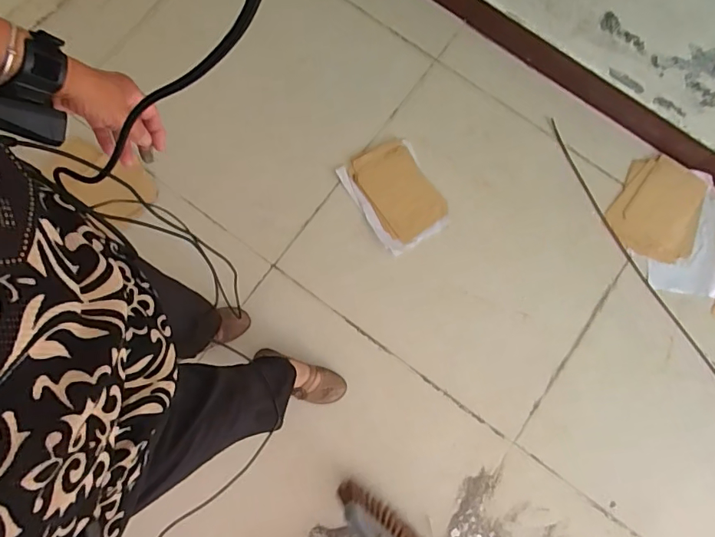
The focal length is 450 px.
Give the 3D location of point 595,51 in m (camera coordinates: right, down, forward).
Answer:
(0.704, -0.641, 1.338)

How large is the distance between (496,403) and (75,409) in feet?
3.880

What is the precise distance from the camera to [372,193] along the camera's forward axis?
1.398m

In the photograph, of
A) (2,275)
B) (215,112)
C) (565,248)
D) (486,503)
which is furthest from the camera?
(215,112)

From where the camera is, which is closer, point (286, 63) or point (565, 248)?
point (565, 248)

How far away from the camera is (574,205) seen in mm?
1392

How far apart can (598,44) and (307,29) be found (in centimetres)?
94.9

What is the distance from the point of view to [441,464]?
122.3 centimetres

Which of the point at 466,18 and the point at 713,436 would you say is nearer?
the point at 713,436

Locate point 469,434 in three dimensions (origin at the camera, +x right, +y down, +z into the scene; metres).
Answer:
(0.307, 0.454, 1.238)

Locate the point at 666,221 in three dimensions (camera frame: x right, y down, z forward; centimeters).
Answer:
(94.5, -14.4, 138.5)

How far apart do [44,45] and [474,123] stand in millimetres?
1299

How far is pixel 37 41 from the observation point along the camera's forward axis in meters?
0.407

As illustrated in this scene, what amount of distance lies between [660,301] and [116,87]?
1459mm

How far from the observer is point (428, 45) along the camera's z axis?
1591 mm

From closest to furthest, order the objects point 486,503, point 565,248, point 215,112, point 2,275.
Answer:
1. point 2,275
2. point 486,503
3. point 565,248
4. point 215,112

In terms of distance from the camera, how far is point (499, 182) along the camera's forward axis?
141.2 centimetres

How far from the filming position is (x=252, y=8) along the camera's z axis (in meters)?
0.193

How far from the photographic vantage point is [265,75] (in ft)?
4.883

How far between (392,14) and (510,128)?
60.8 cm

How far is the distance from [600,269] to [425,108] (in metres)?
0.740

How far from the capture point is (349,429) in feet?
4.116

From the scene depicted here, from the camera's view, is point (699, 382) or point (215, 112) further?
point (215, 112)
